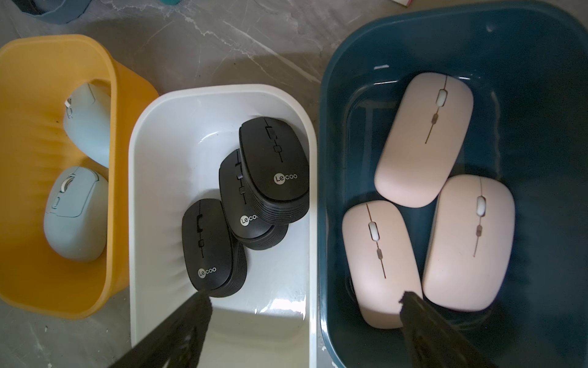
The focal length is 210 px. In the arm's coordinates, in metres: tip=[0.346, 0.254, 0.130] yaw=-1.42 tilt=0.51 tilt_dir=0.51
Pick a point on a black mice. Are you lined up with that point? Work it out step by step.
Black mice: pixel (215, 258)
Spot straight below the gripper: (313, 259)
Offset right in the image ≈ -0.100 m
Offset up in the image ≈ -0.017 m
Image right, in the arm's axes = (cos(yaw), sin(yaw)) = (cos(-1.42), sin(-1.42)) = (0.150, -0.989)
Image up, in the arm's axes = (-sin(yaw), cos(yaw)) = (0.989, 0.150)
Move = offset right × image right + offset up × image up = -0.100 × (0.150, -0.989) + (-0.017) × (0.989, 0.150) = (-0.032, 0.096) m
Target = tip + move = (0.346, 0.254) + (-0.032, 0.096) = (0.314, 0.350) m
Distance to move = √((-0.032)² + 0.096²) = 0.101 m
Lined up (within 0.02 m)? 0.101 ≥ 0.02, so no
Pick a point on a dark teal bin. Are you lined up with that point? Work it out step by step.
Dark teal bin: pixel (513, 47)
Spot straight below the gripper: (313, 259)
Offset right in the image ≈ 0.140 m
Offset up in the image ≈ 0.142 m
Image right, in the arm's axes = (cos(yaw), sin(yaw)) = (cos(-1.42), sin(-1.42)) = (0.150, -0.989)
Image up, in the arm's axes = (-sin(yaw), cos(yaw)) = (0.989, 0.150)
Move = offset right × image right + offset up × image up = 0.140 × (0.150, -0.989) + 0.142 × (0.989, 0.150) = (0.161, -0.117) m
Target = tip + move = (0.346, 0.254) + (0.161, -0.117) = (0.507, 0.137) m
Distance to move = √(0.161² + (-0.117)²) = 0.199 m
Lined up (within 0.02 m)? 0.199 ≥ 0.02, so no
